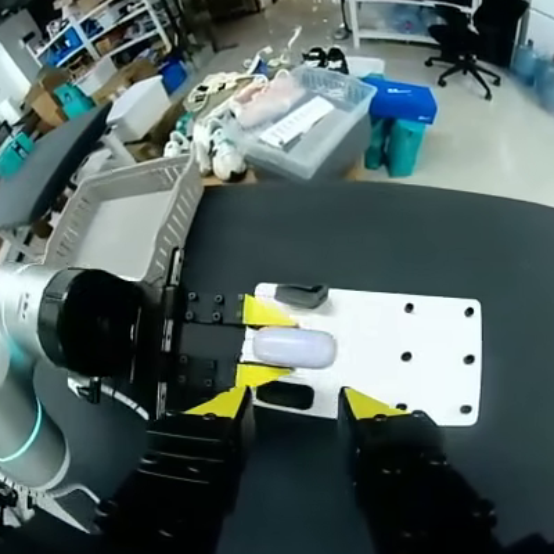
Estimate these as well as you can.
From the camera's own point of view, is the board seen at (428, 349) toward its right or left?
right
If a marble started at the box seen at (130, 216) and rolled straight toward the right edge of the photo, would it cross the photo's centre line?
yes
